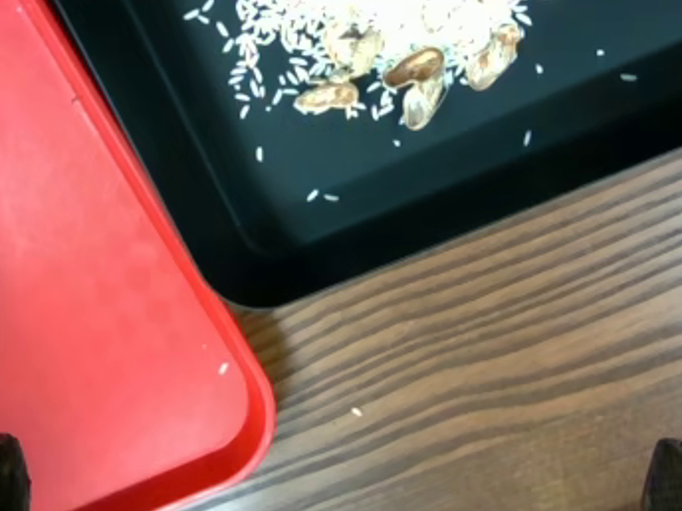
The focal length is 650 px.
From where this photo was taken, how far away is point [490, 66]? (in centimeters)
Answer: 25.3 centimeters
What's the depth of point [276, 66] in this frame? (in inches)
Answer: 10.2 inches
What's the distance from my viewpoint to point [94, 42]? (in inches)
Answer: 9.2 inches
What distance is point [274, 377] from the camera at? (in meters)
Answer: 0.309 meters
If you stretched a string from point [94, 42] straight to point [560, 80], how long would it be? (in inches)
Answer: 7.1 inches
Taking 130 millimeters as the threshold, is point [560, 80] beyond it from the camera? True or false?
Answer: true
